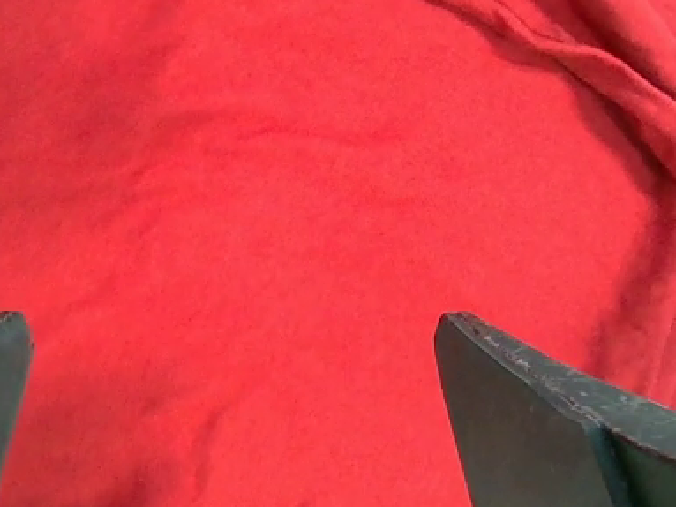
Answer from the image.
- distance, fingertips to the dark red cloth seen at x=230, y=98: 97 mm.
